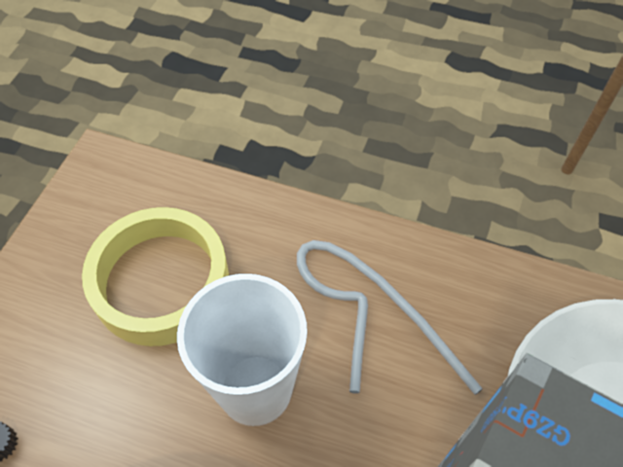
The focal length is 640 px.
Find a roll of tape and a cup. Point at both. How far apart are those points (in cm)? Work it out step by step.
Roll of tape: at (124, 241), depth ≈ 44.7 cm
Cup: at (244, 345), depth ≈ 39.6 cm
Gap in the image plane ≈ 11.1 cm
Depth gap = 44.7 - 39.6 = 5.1 cm
Distance = √(gap in the image plane² + depth gap²) = √(11.1² + 5.1²) = 12.2 cm
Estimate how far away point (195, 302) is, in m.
0.332
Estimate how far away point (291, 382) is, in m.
0.344
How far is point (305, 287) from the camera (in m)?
0.441
